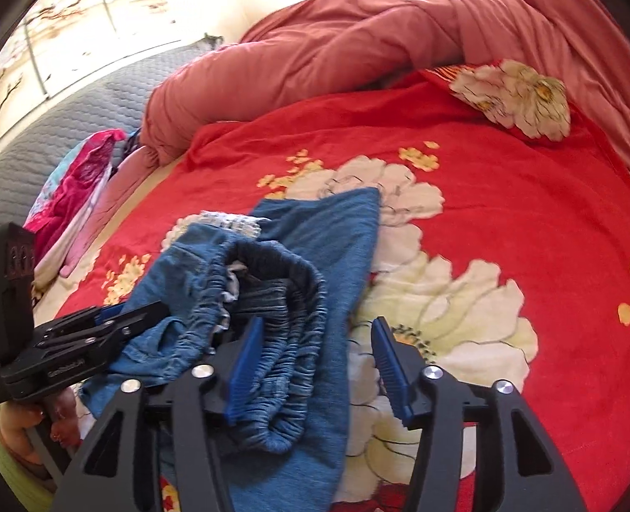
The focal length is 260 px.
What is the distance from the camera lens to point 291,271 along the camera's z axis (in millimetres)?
119

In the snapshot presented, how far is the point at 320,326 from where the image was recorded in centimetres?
11.0

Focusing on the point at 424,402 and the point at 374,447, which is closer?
the point at 424,402

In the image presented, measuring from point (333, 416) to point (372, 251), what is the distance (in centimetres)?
9.8

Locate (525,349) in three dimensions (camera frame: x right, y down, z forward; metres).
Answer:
(0.109, 0.048, 0.092)

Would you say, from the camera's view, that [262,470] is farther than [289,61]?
No

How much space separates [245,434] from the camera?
78mm

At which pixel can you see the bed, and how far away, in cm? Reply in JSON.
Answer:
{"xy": [508, 219], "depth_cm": 15.0}

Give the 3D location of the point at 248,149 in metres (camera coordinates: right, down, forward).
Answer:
(-0.115, -0.183, 0.401)

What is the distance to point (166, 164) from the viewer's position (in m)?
0.687

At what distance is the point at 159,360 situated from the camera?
0.103 metres

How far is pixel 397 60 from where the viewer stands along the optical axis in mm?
286

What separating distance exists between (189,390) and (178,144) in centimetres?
76.8

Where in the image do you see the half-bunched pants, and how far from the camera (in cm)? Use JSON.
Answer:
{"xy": [279, 285], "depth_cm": 11.5}

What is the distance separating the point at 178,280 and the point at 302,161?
224 millimetres

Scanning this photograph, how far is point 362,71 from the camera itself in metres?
0.321

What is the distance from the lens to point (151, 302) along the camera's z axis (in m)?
0.158

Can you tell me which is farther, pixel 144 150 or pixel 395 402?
pixel 144 150
